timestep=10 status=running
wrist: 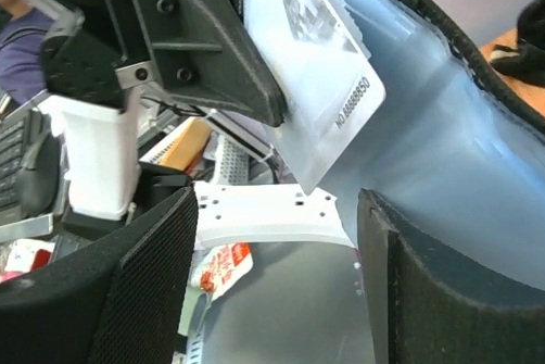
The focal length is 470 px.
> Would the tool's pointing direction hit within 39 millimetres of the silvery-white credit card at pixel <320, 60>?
Nope
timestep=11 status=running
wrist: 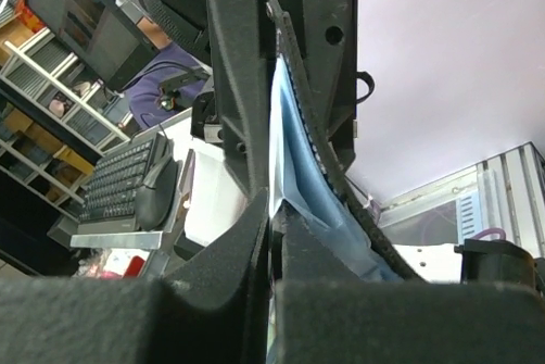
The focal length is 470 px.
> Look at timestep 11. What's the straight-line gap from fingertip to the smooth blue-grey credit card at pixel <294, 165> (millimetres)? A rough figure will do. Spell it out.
Twenty-eight millimetres
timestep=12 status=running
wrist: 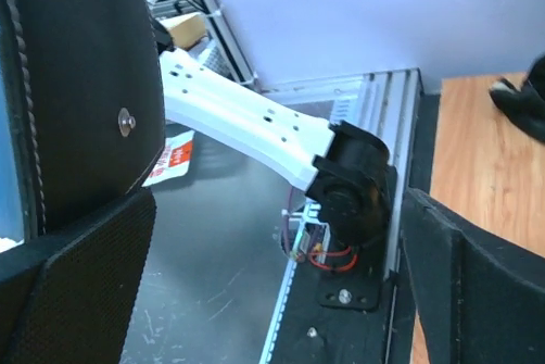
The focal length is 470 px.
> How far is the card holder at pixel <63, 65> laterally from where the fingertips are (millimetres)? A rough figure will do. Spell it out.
Left: forty-nine millimetres
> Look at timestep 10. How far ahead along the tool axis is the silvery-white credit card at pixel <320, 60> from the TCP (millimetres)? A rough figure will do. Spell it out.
Nine millimetres
